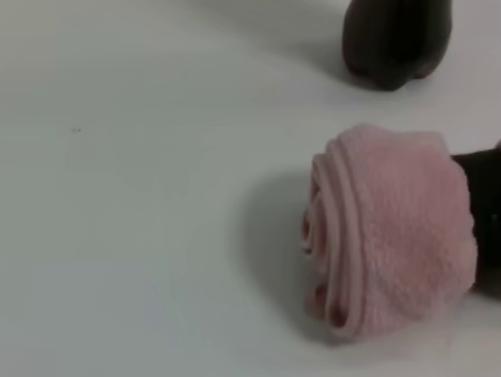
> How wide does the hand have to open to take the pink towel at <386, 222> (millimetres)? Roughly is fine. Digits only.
77
